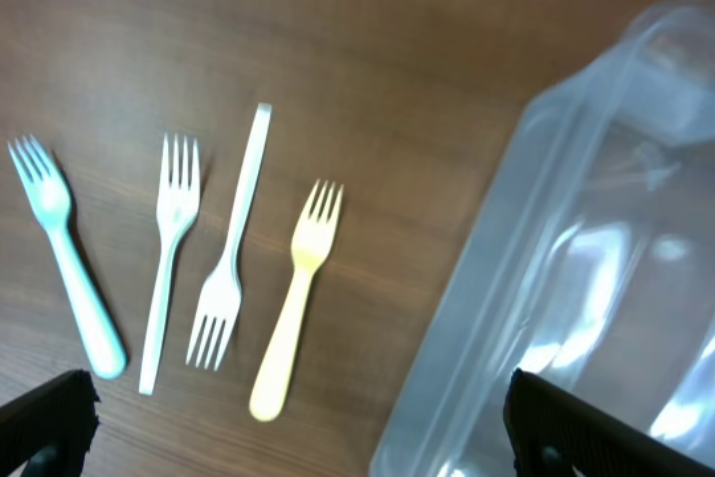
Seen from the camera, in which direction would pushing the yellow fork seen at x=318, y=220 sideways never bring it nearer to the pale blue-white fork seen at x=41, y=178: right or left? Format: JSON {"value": "right"}
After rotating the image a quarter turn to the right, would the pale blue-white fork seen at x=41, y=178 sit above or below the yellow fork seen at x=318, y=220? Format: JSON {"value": "above"}
